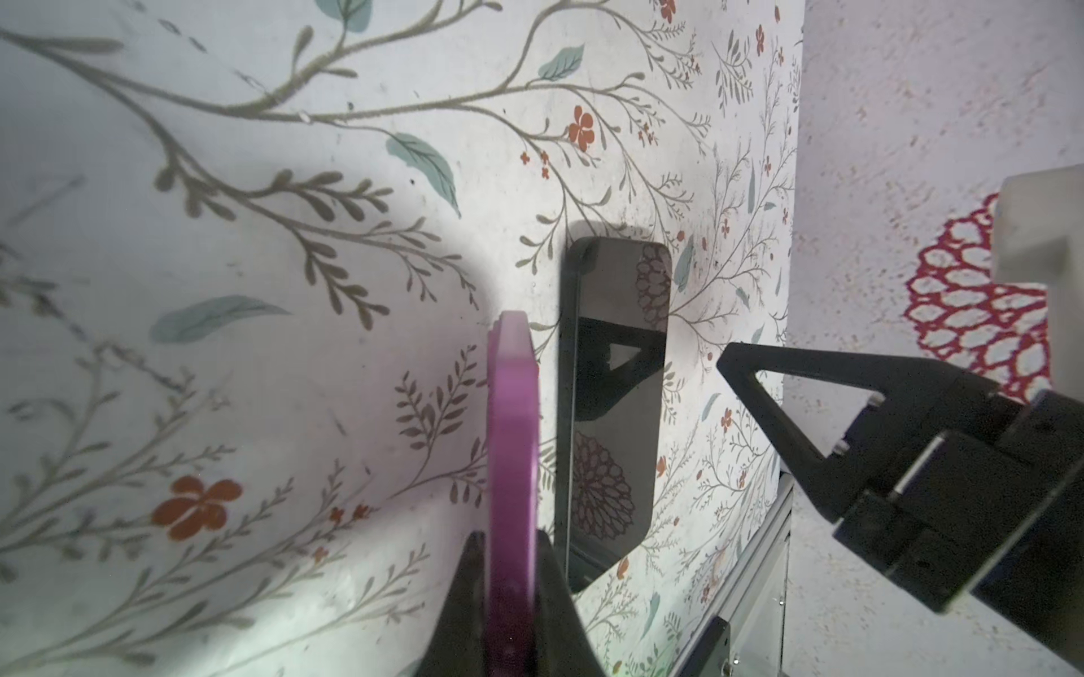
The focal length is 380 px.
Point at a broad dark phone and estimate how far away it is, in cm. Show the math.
Pixel: (615, 273)
Endpoints: (603, 572), (617, 238)
Apparent span = √((617 - 603)² + (572 - 238)²) = 334 px
Physical span ≈ 14.4 cm
Distance from the camera = focal length × physical span / apparent span = 380 × 14.4 / 334 = 16.4 cm
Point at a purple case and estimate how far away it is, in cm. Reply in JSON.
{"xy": [506, 638], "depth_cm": 6.3}
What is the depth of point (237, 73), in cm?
8.1
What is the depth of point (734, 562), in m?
0.335
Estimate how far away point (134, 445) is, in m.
0.075
